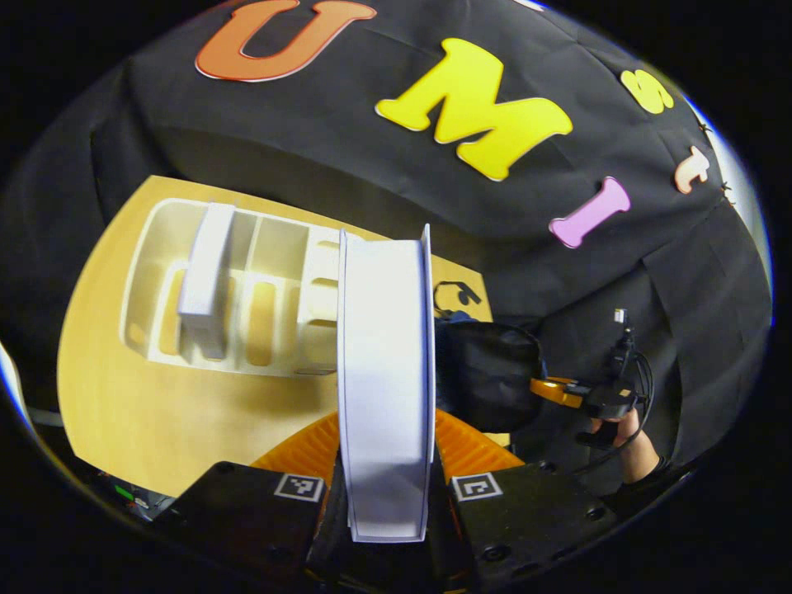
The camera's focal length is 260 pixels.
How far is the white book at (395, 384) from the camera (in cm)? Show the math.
Actual size ≈ 4.1 cm
Endpoints: (338, 386), (435, 384)
Size in pixels = √((435 − 338)² + (386 − 384)²) = 97 px
Depth = focal length × actual size ÷ size in pixels = 260 × 4.1 ÷ 97 = 11.0 cm
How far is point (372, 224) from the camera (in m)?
0.68
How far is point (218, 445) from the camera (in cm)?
29.4
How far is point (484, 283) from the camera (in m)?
0.96
